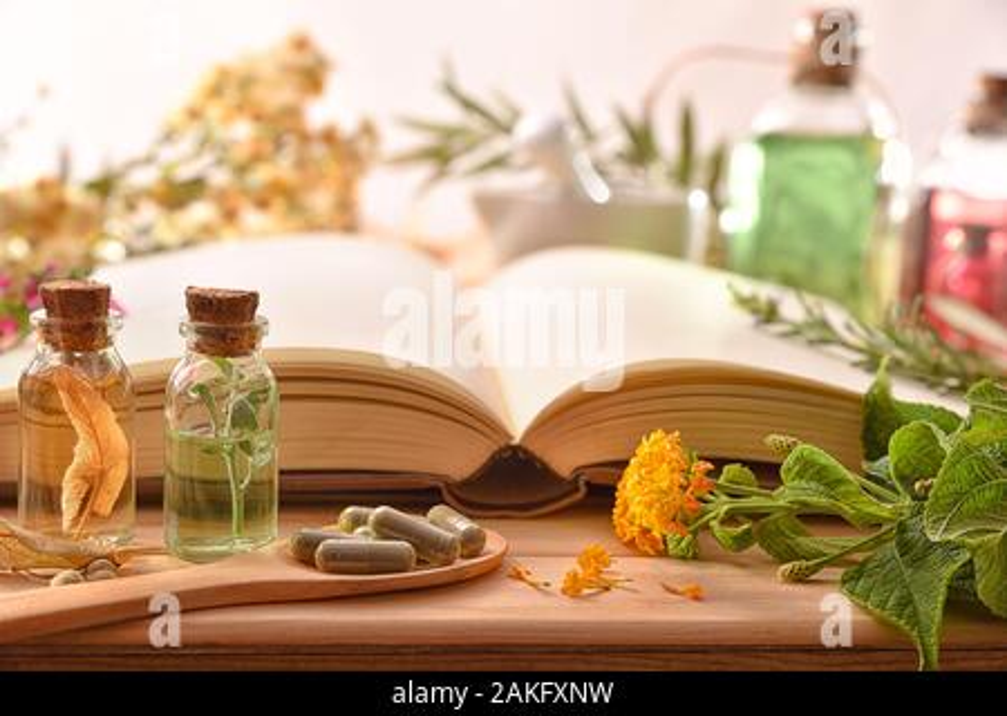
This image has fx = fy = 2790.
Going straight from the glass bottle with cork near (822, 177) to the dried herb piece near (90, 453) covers 15.3 inches.
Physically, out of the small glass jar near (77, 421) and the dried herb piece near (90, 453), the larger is the small glass jar.
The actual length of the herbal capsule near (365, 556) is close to 0.8 inches.
